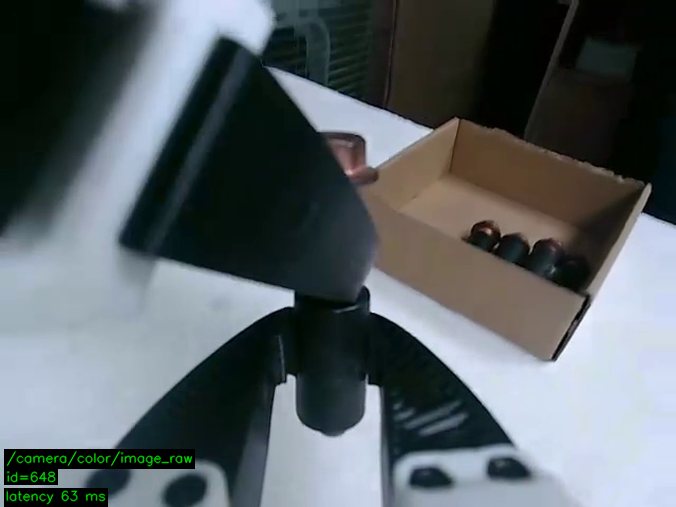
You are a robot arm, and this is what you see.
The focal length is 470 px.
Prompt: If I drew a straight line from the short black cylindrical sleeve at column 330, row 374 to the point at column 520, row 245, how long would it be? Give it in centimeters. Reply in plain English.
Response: The actual distance between the short black cylindrical sleeve at column 330, row 374 and the point at column 520, row 245 is close to 23.6 centimeters.

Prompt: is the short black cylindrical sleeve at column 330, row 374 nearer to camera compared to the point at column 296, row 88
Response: Yes

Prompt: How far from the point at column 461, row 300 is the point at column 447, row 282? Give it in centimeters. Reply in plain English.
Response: Measured in 3D, the distance from the point at column 447, row 282 to the point at column 461, row 300 is 1.4 centimeters.

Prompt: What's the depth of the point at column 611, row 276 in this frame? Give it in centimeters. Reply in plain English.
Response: The scene depth at the point at column 611, row 276 is 34.6 centimeters.

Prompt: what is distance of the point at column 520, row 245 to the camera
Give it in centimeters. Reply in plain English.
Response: The distance from the camera to the point at column 520, row 245 comes out to 32.9 centimeters.

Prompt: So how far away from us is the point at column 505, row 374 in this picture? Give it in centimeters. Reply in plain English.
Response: In camera coordinates, the point at column 505, row 374 has a depth of 26.6 centimeters.

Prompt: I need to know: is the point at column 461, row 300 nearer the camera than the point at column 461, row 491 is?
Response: No

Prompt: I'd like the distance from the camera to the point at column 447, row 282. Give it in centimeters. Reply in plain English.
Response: The range from the camera to the point at column 447, row 282 is 29.6 centimeters.

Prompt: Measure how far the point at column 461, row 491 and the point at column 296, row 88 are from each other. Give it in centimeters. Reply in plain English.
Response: The point at column 461, row 491 and the point at column 296, row 88 sit about 56.6 centimeters from each other.

